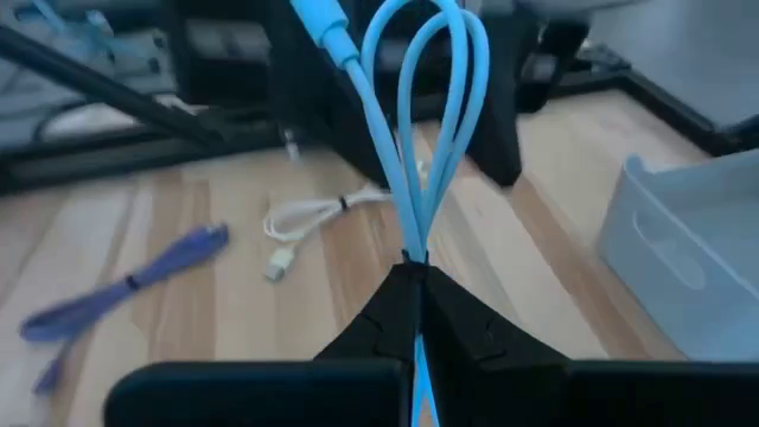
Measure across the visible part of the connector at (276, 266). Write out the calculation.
Physical size ~ 3.4 cm
Edge pixels: (268, 279), (290, 246)
Apparent size = sqrt((290 - 268)**2 + (279 - 246)**2) = 40 px
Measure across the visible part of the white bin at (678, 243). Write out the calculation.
Physical size ~ 13.1 cm
Edge pixels: (678, 170), (678, 348)
Apparent size = 348 - 170 = 178 px
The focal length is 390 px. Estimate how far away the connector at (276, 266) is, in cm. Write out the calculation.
Depth = focal length * physical size / apparent size = 390 * 3.4 / 40 = 33.1 cm
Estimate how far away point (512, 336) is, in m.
0.07
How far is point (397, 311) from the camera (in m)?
0.08
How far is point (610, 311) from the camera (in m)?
0.28
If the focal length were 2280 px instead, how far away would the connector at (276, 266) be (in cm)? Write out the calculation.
Depth = focal length * physical size / apparent size = 2280 * 3.4 / 40 = 193.8 cm
